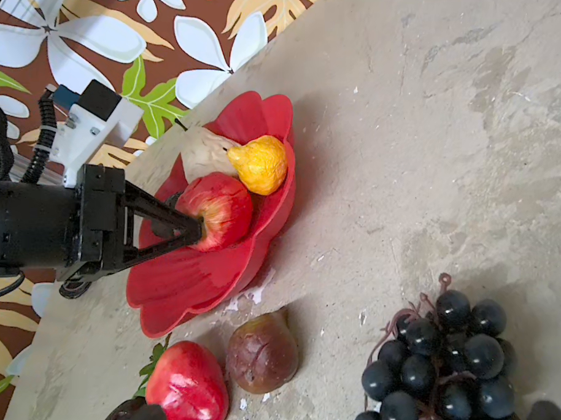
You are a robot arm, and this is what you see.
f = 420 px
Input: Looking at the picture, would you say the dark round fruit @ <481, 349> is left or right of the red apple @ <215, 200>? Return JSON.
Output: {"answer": "right"}
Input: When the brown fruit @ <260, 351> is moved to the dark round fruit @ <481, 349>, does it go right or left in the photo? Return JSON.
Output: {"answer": "right"}
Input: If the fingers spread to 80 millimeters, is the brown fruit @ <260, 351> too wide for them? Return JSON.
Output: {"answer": false}
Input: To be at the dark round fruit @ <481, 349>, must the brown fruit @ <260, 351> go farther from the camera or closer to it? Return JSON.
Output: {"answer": "closer"}
